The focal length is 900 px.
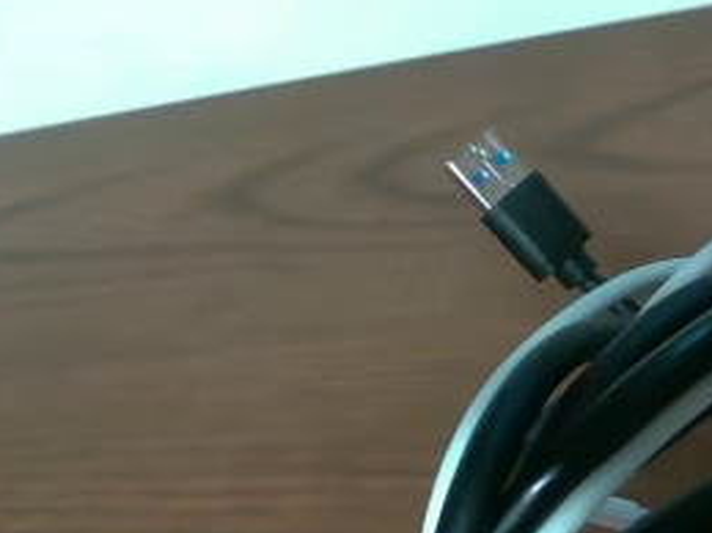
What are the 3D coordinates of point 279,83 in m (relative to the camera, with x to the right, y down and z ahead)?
(-0.047, -0.117, 0.585)

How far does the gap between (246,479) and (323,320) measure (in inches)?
3.45

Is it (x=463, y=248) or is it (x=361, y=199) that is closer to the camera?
(x=463, y=248)

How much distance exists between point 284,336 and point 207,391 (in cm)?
4.5

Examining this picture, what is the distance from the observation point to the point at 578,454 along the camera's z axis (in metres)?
0.09

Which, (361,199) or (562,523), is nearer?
(562,523)

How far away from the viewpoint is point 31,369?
1.605ft

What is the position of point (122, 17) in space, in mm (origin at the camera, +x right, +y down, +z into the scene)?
(-139, -150, 561)

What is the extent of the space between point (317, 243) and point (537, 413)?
392 millimetres

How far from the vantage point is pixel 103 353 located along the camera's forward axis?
0.48 m

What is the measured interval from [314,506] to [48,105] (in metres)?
0.37

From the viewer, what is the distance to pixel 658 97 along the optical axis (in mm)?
473

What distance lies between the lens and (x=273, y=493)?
39.3 cm

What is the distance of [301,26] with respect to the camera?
1.803ft

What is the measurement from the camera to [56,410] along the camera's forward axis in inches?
18.30

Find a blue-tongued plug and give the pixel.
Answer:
[518, 207]

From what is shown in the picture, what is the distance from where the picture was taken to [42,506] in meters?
0.43
